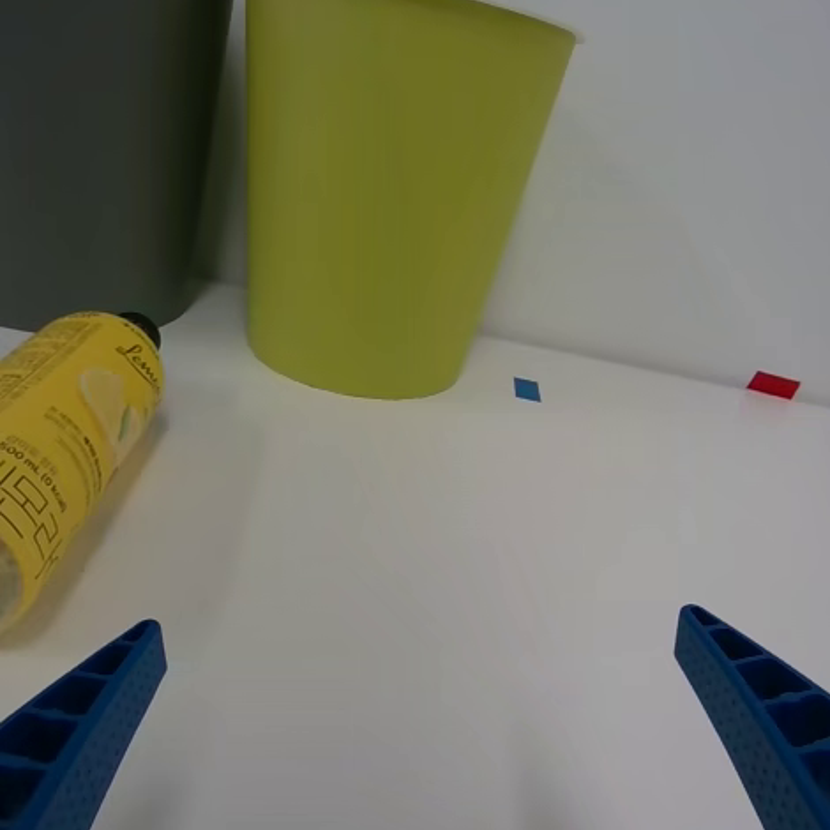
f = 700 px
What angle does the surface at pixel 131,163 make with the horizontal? 84°
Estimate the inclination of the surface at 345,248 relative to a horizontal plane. 84°
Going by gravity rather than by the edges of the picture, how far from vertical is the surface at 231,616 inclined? 90°
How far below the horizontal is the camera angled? 26°
